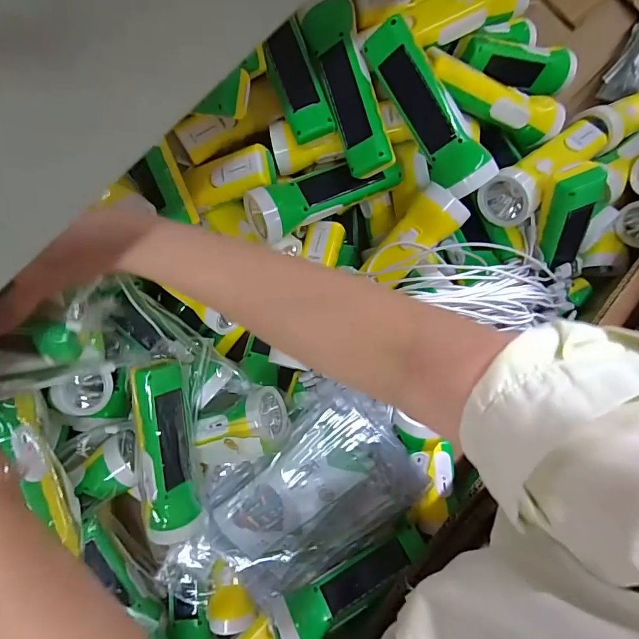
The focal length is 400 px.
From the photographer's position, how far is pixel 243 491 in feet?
1.416

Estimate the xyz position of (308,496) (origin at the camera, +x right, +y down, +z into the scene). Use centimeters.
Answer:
(-1.1, 18.1, 41.5)

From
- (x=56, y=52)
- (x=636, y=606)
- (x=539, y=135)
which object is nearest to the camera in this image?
(x=636, y=606)

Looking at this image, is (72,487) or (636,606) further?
(72,487)

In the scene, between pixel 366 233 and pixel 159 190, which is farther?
pixel 366 233

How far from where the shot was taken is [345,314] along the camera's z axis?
23.3cm

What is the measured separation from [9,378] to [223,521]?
0.828 feet

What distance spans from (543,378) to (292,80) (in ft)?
1.119

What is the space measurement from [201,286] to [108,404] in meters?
0.247

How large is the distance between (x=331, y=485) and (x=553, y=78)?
0.532 metres

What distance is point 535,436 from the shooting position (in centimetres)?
16.0

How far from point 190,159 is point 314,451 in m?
0.318

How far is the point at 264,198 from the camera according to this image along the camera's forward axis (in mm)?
363

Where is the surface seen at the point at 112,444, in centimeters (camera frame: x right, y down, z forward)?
(-19.7, 11.9, 38.3)

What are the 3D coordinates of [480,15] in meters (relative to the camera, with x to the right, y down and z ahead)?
(0.152, -0.287, 0.375)

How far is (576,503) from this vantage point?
0.507 feet

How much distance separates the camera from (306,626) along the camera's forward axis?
38.0cm

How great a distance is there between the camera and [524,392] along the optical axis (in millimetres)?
172

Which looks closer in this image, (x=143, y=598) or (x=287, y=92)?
(x=287, y=92)

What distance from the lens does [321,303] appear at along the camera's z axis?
236mm

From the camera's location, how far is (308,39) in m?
0.371

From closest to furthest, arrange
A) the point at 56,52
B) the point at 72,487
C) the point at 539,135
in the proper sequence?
the point at 56,52, the point at 72,487, the point at 539,135

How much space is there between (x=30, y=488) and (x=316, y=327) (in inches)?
11.50
